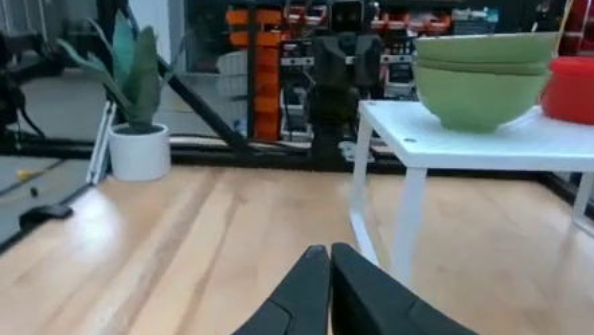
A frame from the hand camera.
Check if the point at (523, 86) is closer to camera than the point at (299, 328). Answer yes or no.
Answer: no
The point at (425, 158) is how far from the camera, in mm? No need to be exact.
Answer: It's 362 mm away.
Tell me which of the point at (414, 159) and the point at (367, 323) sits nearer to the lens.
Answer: Pretty sure it's the point at (367, 323).
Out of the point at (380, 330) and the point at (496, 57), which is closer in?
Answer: The point at (380, 330) sits closer.
